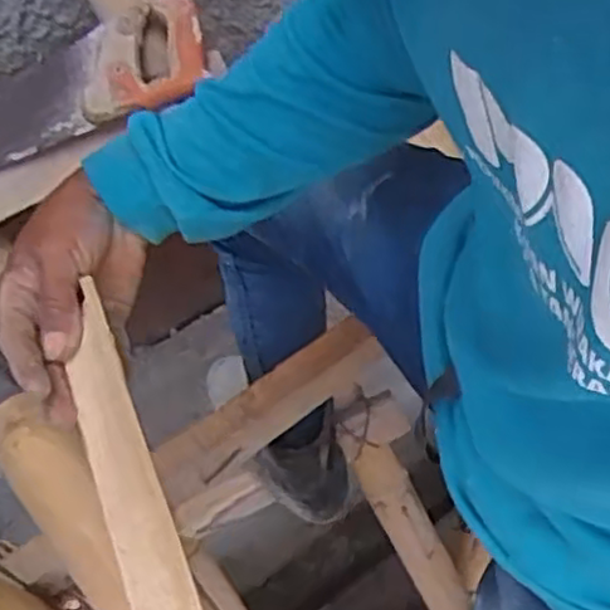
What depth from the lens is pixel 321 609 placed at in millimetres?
2633

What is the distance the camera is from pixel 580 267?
0.26 meters

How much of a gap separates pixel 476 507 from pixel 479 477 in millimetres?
24

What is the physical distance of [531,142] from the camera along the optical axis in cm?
24.9

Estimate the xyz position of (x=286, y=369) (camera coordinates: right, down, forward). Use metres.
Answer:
(-0.015, 0.060, 0.744)

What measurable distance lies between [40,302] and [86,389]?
0.197 feet

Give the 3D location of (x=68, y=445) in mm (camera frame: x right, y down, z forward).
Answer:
(-179, 111, 651)

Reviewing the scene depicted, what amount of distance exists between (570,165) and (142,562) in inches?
12.00

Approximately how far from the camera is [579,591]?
42.2cm

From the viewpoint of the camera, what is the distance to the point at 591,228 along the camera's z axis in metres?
0.24

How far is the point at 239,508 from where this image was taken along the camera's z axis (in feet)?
3.33

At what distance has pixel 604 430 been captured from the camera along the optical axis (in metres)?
0.30

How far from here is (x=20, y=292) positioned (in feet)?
1.67

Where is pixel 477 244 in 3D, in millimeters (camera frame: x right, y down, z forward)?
(90, -30, 424)

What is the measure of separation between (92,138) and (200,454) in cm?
35.7

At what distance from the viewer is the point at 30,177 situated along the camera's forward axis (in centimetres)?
89.5
